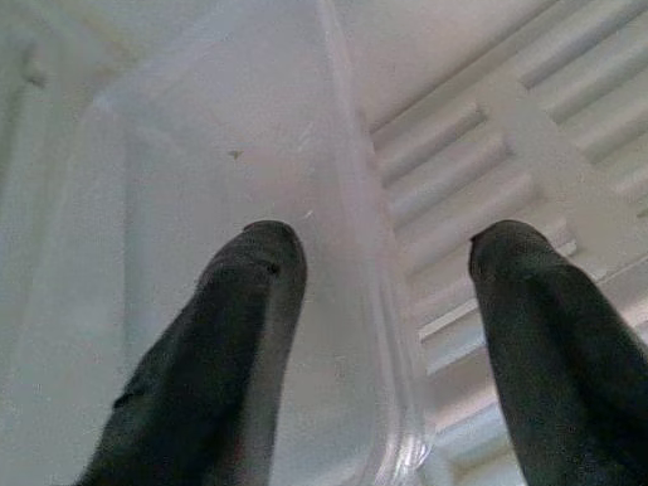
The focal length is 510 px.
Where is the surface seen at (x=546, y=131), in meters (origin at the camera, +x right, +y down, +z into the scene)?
(0.135, -0.067, 0.298)

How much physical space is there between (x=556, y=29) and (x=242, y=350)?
34.1cm

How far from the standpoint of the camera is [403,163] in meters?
0.355

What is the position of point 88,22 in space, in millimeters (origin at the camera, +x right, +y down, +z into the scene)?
(-123, -116, 269)

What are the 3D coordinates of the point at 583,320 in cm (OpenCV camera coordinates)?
(3.3, 1.0, 6.4)

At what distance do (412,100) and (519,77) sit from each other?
0.073 metres

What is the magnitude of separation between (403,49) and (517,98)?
0.081 m

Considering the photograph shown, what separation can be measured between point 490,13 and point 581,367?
30.4cm

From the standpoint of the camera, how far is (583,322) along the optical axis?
6.4 cm

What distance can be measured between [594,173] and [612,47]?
0.087 meters

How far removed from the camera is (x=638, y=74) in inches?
10.94

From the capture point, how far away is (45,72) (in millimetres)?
253

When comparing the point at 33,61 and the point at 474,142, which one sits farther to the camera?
the point at 474,142

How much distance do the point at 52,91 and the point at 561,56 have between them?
11.61 inches

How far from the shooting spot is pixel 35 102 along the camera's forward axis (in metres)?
0.240

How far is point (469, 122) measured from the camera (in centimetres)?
34.3

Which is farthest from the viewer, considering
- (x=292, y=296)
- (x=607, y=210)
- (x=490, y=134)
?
(x=490, y=134)

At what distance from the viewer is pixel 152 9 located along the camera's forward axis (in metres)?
0.268

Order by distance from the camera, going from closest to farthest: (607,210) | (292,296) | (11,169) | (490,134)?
(292,296), (11,169), (607,210), (490,134)

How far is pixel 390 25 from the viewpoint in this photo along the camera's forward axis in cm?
30.4

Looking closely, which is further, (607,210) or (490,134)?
(490,134)

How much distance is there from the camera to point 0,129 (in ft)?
0.709

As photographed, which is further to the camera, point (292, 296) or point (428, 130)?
point (428, 130)
